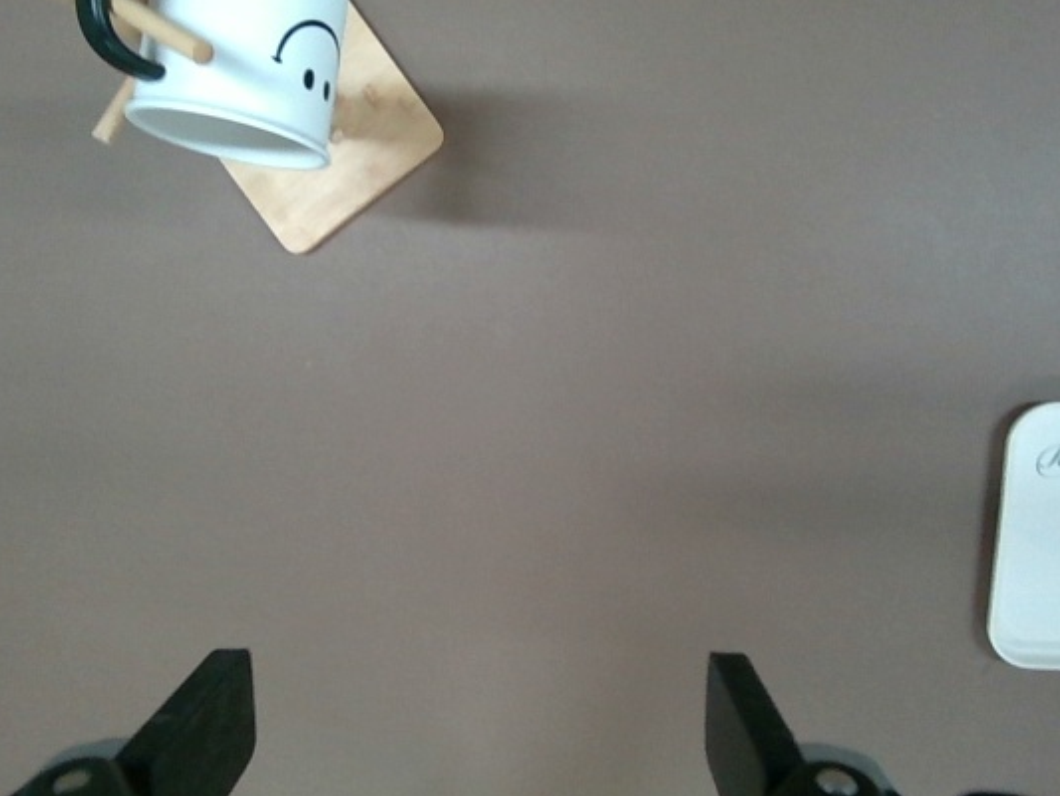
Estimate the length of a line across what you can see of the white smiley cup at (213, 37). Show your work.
Actual size ≈ 10.9 cm
Opposite edges: (80, 22), (339, 52)
Size in pixels = √((339 - 80)² + (52 - 22)²) = 261 px
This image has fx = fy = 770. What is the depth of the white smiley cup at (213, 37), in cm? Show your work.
Distance from the camera = focal length · actual size / size in pixels = 770 · 10.9 / 261 = 32.2 cm
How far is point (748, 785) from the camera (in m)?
0.121
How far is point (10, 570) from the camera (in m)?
0.705
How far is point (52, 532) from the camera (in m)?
0.696
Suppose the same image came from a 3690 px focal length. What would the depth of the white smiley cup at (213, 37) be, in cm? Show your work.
Distance from the camera = focal length · actual size / size in pixels = 3690 · 10.9 / 261 = 154.1 cm
